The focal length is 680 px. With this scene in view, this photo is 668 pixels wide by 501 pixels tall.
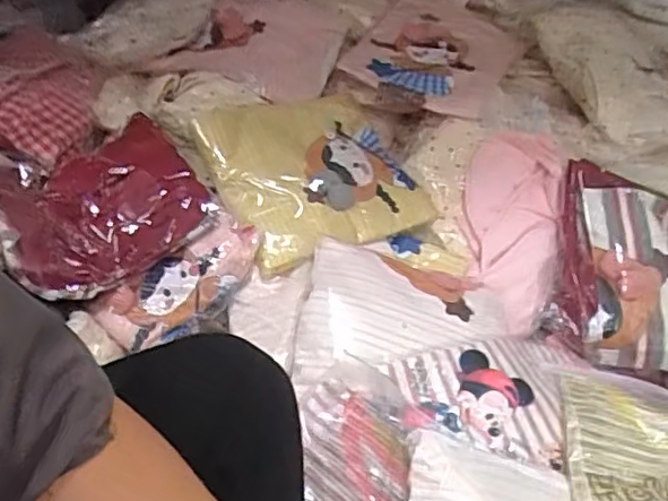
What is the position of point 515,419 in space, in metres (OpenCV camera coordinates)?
(0.171, 0.159, 0.643)

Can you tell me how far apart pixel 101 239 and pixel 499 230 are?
47.1cm

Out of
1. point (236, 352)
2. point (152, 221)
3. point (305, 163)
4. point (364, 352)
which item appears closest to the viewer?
point (236, 352)

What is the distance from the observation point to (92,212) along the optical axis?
75.9 centimetres

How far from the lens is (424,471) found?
572 millimetres

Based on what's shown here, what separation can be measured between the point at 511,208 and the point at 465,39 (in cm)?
31.4

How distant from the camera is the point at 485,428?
632mm

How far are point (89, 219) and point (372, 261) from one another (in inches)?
12.67

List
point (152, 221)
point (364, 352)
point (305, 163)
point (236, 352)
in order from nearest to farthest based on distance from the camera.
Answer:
point (236, 352), point (364, 352), point (152, 221), point (305, 163)

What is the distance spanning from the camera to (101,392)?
0.351 metres

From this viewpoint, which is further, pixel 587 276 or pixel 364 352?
pixel 587 276

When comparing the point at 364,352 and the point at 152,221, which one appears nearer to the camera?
the point at 364,352

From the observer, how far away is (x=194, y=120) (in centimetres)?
81.5

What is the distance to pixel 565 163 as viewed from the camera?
82.7 cm

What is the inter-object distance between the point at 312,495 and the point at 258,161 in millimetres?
409

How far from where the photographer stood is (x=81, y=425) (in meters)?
0.339

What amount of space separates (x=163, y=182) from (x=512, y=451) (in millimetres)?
463

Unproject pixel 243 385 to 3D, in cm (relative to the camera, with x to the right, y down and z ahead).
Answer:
(-6.7, 10.0, 49.9)

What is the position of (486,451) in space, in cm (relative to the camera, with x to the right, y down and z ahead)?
(13.6, 17.9, 60.5)

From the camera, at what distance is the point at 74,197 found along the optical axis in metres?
0.771

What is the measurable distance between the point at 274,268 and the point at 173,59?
34.9 cm

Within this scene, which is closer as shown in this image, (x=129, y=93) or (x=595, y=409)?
(x=595, y=409)

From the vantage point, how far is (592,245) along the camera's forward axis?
804 millimetres
